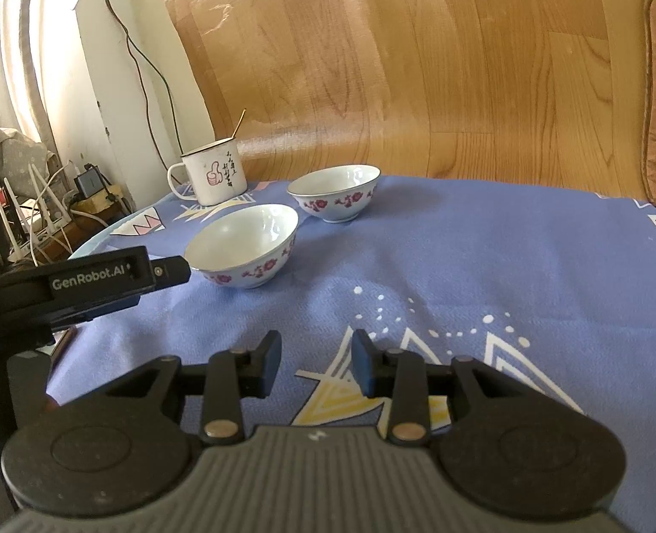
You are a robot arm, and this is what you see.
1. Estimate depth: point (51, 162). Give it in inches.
It's roughly 21.3 inches from the lens.
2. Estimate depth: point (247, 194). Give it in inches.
It's roughly 17.0 inches from the lens.
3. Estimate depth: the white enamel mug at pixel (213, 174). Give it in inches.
It's roughly 16.6 inches from the lens.
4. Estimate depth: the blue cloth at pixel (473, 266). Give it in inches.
It's roughly 7.9 inches from the lens.
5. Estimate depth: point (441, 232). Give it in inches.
It's roughly 9.7 inches from the lens.
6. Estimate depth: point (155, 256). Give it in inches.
It's roughly 12.7 inches from the lens.
